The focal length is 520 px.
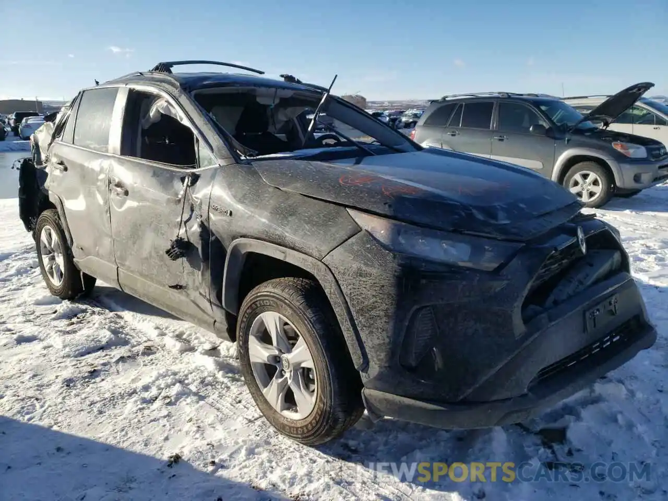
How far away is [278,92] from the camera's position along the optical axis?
3941 mm

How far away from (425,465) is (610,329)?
1.12m

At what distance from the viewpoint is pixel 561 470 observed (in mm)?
2408

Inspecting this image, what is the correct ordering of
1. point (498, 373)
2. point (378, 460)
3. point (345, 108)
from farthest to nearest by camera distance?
point (345, 108) > point (378, 460) > point (498, 373)

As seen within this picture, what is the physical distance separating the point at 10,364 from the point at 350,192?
107 inches

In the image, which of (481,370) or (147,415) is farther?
(147,415)

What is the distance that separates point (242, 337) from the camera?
280 cm

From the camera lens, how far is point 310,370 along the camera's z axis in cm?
258

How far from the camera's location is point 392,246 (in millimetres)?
2195

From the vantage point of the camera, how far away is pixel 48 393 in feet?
10.4

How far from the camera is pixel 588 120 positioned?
8.55 meters

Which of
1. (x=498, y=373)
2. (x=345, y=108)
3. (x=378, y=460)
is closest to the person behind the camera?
(x=498, y=373)

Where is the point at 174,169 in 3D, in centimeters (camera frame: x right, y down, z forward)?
(-97, -50, 318)

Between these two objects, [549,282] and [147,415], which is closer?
[549,282]

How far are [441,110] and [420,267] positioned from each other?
859cm

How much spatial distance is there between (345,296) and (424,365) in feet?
1.44

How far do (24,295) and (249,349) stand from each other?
10.5ft

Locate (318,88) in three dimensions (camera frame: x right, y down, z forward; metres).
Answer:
(-0.12, -1.30, 4.19)

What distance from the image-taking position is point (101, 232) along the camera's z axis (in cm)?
378

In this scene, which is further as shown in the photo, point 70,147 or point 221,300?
point 70,147

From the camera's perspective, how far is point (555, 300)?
236 centimetres

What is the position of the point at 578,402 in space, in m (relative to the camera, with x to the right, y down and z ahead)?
(1.36, 0.84, 2.90)

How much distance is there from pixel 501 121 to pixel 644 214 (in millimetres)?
2806
